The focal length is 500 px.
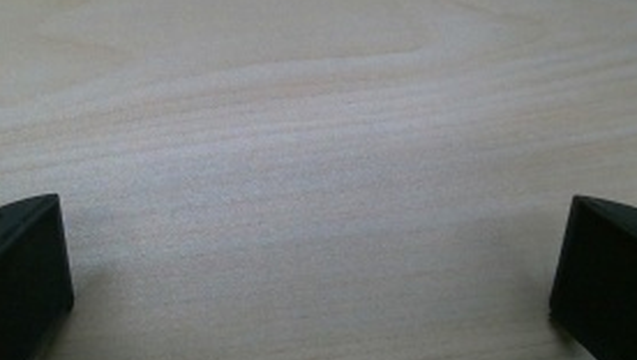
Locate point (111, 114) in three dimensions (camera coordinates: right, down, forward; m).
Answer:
(-0.049, -0.016, 0.114)

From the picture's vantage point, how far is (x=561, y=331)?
0.330 ft

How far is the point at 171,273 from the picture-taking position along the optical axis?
9.8 centimetres

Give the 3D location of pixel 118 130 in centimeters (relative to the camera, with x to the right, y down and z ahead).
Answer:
(-4.6, -1.1, 11.2)

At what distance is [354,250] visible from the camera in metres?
0.10

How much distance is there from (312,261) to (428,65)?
0.06m

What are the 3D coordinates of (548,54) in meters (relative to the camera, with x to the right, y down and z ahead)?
(0.056, -0.031, 0.131)

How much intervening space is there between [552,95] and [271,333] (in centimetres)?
8.6

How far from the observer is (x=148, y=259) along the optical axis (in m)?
0.10

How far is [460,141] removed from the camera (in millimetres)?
117

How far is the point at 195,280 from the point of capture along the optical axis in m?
0.10

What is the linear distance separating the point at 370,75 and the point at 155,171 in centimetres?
5.6

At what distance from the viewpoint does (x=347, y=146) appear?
0.11 meters

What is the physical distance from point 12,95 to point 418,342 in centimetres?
10.7

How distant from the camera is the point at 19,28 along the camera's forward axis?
0.12 metres

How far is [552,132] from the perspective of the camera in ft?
0.39

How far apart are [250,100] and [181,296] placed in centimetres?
4.8

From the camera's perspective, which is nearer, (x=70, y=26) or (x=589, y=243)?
(x=589, y=243)

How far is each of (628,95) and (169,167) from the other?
10.9cm

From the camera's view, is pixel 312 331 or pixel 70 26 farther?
pixel 70 26
